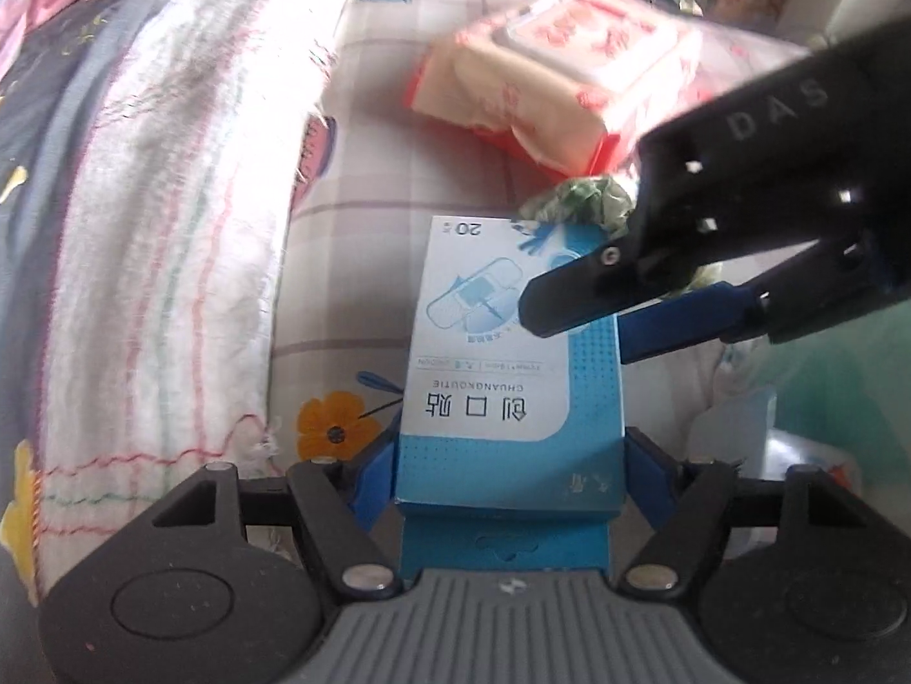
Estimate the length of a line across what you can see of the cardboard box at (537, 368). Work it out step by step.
Physical size: about 6.6 cm
Edges: (409, 367), (619, 369)
Size in the image = sqrt((619 - 409)^2 + (369 - 367)^2) = 210 px
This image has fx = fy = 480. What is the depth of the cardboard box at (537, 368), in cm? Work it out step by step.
Distance = focal length * physical size / size in the image = 480 * 6.6 / 210 = 15.1 cm
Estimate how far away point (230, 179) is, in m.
0.161
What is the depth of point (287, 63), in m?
0.214
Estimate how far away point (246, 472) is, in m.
0.124
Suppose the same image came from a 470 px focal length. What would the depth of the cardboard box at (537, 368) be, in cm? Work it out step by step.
Distance = focal length * physical size / size in the image = 470 * 6.6 / 210 = 14.8 cm
